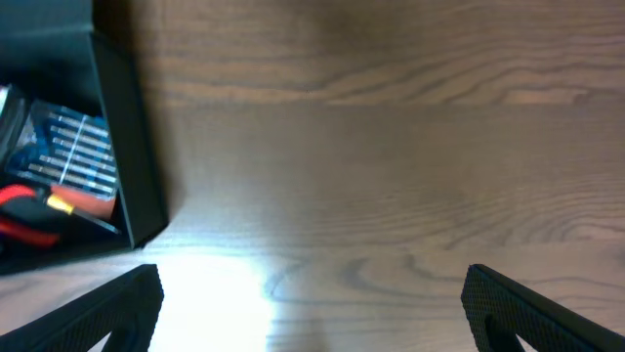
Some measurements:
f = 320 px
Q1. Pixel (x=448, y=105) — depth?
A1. 378 mm.

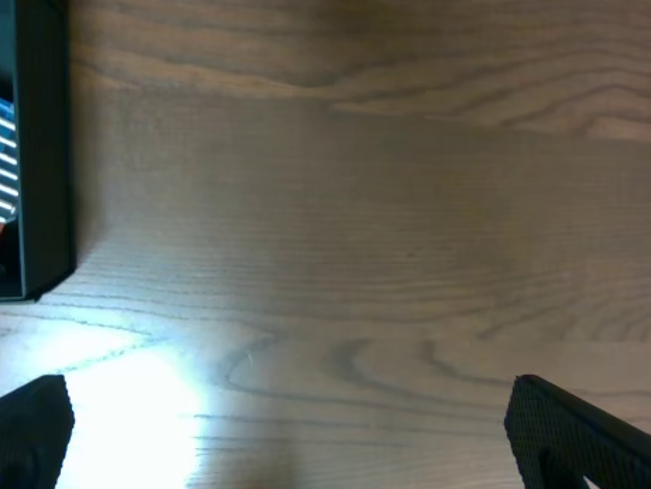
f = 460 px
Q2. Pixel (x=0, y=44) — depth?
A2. 286 mm.

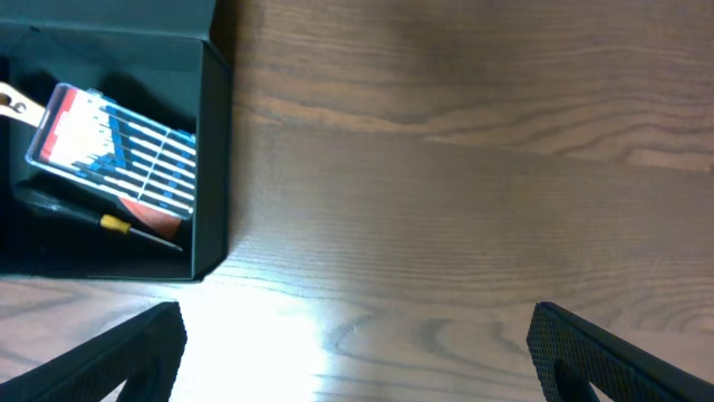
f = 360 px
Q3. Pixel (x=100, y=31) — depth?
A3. 256 mm.

